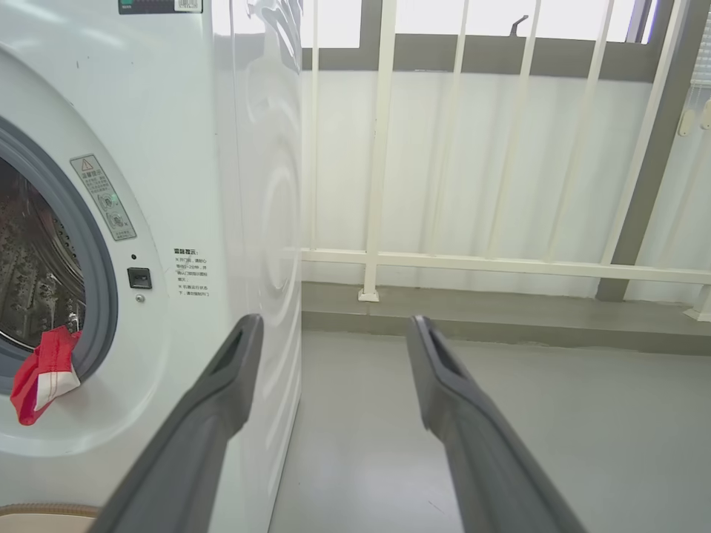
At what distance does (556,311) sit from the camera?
3.886 feet

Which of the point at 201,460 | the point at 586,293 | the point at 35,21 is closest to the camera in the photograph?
the point at 201,460

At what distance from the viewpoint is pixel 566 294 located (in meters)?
1.300

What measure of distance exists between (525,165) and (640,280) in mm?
578

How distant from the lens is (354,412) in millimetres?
814

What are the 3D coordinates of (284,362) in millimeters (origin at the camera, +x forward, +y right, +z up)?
(607, -122, -163)

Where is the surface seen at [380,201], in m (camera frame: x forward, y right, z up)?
(1.051, 0.070, 0.188)

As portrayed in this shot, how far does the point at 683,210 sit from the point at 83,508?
1.532 meters

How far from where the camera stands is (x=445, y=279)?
4.167 ft

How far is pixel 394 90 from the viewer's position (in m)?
1.039

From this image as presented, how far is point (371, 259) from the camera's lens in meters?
1.130

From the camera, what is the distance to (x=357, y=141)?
3.465 feet

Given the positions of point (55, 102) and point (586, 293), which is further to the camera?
point (586, 293)

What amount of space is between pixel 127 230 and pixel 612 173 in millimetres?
1299

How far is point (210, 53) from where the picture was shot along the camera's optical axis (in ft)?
0.825

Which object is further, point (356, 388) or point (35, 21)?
point (356, 388)

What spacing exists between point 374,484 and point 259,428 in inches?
12.47
